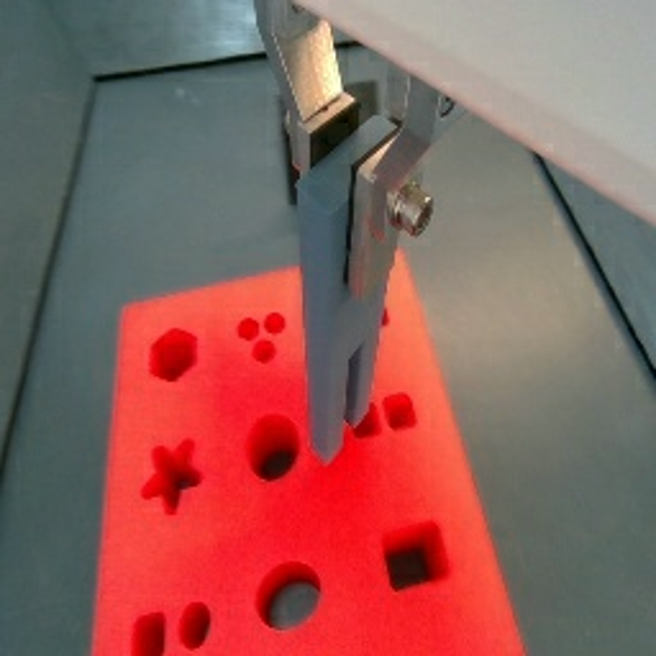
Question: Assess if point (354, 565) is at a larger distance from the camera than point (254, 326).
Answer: no

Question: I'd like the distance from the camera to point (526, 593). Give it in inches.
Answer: 10.6 inches

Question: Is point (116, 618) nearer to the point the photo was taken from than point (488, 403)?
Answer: yes

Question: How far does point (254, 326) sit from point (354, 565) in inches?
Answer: 5.9 inches

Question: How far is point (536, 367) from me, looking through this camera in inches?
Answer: 13.4 inches

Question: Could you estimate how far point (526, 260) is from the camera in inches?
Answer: 15.5 inches

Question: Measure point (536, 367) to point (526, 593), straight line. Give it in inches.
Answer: 5.5 inches

